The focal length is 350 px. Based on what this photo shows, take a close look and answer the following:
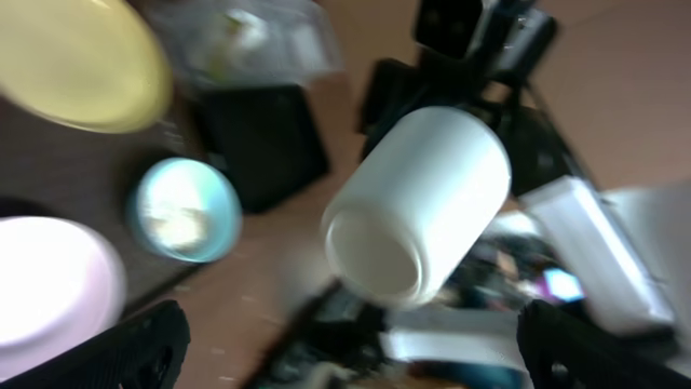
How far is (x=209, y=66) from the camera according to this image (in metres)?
0.503

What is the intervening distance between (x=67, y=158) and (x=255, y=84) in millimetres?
289

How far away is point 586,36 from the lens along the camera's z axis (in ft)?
2.227

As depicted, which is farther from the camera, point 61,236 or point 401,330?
point 401,330

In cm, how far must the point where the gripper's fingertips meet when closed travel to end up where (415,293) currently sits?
5.6

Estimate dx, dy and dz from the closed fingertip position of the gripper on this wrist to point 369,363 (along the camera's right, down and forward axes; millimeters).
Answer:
(32, 210, 411)

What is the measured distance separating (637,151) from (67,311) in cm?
94.8

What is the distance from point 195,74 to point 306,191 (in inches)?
11.27

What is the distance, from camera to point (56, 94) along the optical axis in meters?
0.344

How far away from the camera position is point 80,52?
371mm

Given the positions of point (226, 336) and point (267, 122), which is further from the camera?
point (267, 122)

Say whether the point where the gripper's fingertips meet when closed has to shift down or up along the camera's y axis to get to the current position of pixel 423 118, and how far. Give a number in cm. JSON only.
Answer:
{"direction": "up", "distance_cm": 7.1}

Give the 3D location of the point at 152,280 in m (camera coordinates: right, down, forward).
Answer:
(-0.218, 0.095, 0.389)

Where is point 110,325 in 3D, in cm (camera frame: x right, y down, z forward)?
(-23.5, 12.9, 34.3)

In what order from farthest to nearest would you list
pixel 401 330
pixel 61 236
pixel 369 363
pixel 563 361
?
pixel 369 363 > pixel 401 330 > pixel 61 236 > pixel 563 361

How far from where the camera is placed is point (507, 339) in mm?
406

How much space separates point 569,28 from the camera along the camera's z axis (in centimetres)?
68.4

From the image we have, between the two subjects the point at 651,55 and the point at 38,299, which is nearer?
the point at 38,299

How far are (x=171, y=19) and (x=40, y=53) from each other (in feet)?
0.608

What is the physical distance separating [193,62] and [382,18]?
575 mm

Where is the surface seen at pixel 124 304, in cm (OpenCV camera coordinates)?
(-23.1, 11.2, 35.9)

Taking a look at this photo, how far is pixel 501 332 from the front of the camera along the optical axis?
412mm

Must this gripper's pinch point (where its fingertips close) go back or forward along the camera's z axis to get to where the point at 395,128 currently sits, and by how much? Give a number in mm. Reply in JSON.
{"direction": "forward", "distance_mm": 82}

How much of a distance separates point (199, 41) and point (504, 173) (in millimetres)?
485

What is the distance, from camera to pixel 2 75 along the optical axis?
1.020 ft

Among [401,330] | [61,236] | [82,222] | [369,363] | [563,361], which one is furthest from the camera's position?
[369,363]

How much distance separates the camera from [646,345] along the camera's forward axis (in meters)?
0.323
